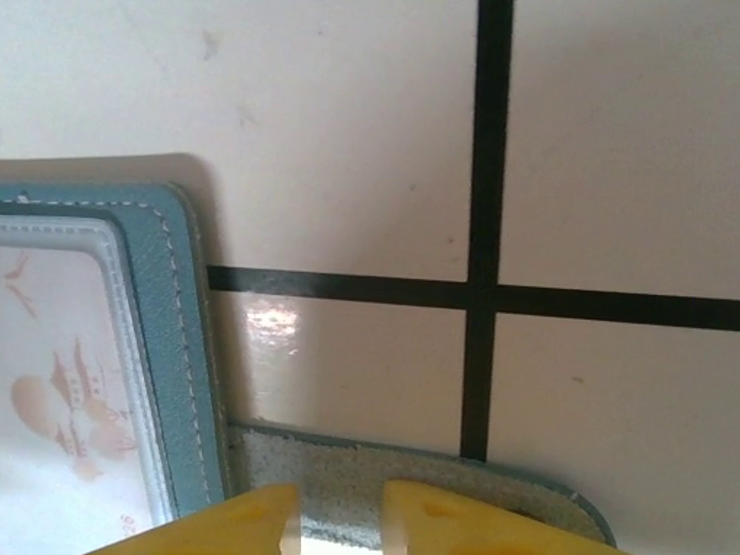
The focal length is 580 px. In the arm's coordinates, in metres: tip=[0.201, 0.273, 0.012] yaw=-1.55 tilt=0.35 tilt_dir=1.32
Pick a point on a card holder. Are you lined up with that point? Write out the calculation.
Card holder: pixel (35, 313)
Going straight down, the gripper lands at: (348, 502)
Error right in the picture ≈ -0.052 m
Error up in the picture ≈ 0.030 m
Picture right, in the arm's axes = (cos(yaw), sin(yaw)) = (cos(-1.55), sin(-1.55)) = (0.021, -1.000)
Picture up, in the arm's axes = (-sin(yaw), cos(yaw)) = (1.000, 0.021)
Move = error right · picture right + error up · picture up = -0.052 · (0.021, -1.000) + 0.030 · (1.000, 0.021) = (0.029, 0.053) m
Target = tip + move = (0.201, 0.273) + (0.029, 0.053) = (0.230, 0.326) m
Length of the move = √(0.029² + 0.053²) = 0.060 m
Lined up (within 0.02 m)? 0.060 ≥ 0.02, so no
